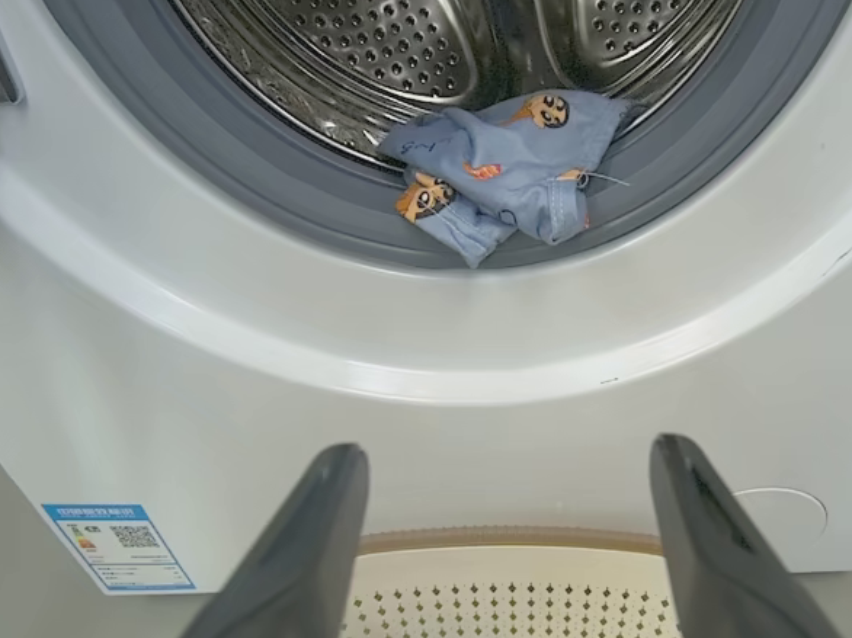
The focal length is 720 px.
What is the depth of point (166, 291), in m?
0.347
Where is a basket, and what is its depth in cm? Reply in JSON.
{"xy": [554, 614], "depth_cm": 46.1}
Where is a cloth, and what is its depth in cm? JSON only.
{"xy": [503, 163], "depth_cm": 33.1}
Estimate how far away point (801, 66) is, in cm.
29.2
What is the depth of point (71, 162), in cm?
30.2
